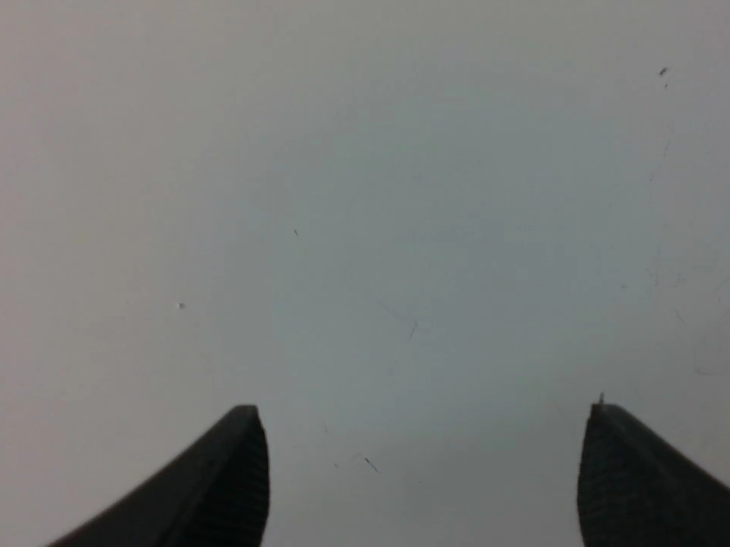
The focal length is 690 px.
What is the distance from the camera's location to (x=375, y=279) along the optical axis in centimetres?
35.4

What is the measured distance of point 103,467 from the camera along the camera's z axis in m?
0.35

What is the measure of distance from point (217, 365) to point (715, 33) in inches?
12.37

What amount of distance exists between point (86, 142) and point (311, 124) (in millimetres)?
95

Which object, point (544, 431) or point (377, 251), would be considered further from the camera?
point (544, 431)

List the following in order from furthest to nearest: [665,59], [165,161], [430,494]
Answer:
[430,494]
[665,59]
[165,161]

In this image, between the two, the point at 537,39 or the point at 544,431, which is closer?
the point at 537,39

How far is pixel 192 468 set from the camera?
0.09 meters

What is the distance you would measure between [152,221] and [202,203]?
0.91 inches

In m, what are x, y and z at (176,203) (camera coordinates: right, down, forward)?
(-0.084, -0.032, 0.316)

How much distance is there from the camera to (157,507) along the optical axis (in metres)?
0.08

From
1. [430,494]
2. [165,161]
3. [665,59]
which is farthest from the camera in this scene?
[430,494]

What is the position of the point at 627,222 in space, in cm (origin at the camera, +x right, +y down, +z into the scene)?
(15.0, -2.9, 38.4)

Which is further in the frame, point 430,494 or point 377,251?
point 430,494

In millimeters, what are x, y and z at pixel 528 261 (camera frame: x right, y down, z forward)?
(91, -7, 375)

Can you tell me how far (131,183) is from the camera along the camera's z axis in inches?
12.13

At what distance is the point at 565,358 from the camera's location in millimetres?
404

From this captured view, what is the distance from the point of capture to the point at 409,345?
37.2 centimetres

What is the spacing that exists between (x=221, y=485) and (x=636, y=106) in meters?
0.34

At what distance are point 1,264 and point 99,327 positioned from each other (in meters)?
0.05

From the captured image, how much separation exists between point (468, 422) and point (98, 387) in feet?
0.66

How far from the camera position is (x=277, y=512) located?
1.264 ft

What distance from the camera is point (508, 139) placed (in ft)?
1.14
